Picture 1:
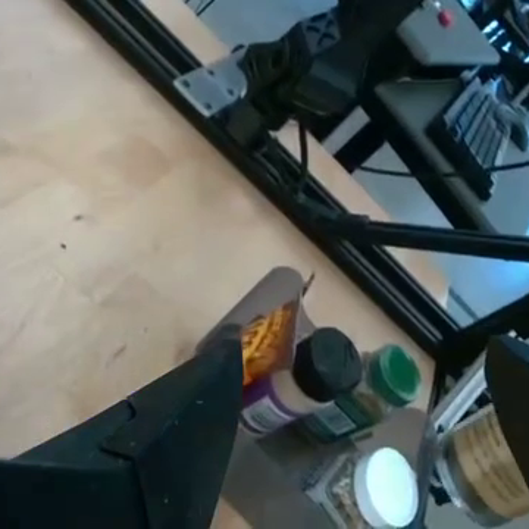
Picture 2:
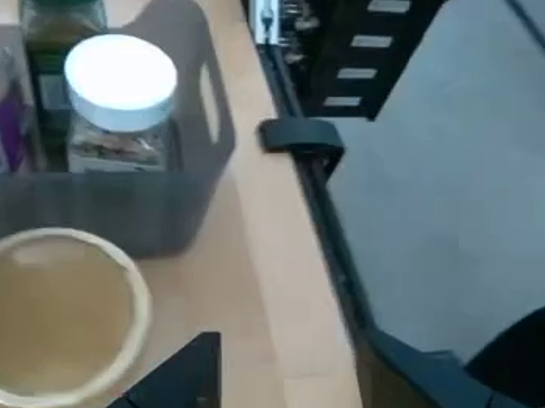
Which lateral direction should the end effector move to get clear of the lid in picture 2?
Right

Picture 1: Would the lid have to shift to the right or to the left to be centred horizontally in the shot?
Left

